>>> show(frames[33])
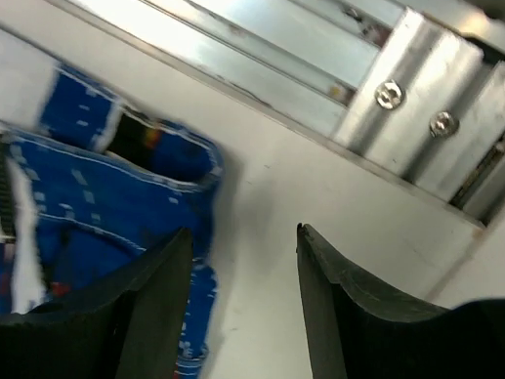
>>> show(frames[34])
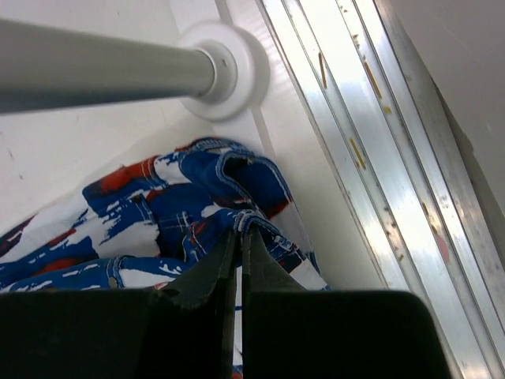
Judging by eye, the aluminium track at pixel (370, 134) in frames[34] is 208 millimeters from the camera.
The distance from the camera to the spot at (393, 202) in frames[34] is 218 millimeters.
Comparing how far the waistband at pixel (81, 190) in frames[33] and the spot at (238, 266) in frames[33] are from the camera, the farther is the spot at (238, 266) in frames[33].
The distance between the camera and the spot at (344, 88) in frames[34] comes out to 202 millimeters.
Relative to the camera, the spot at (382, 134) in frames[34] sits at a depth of 207 millimeters.
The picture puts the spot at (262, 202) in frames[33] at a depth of 191 millimeters.
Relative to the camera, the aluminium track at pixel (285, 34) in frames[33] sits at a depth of 173 millimeters.
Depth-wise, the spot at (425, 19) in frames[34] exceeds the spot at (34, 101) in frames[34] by 53 millimeters.
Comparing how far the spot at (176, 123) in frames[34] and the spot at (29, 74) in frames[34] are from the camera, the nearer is the spot at (29, 74) in frames[34].
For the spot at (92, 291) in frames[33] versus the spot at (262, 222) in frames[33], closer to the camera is the spot at (92, 291) in frames[33].
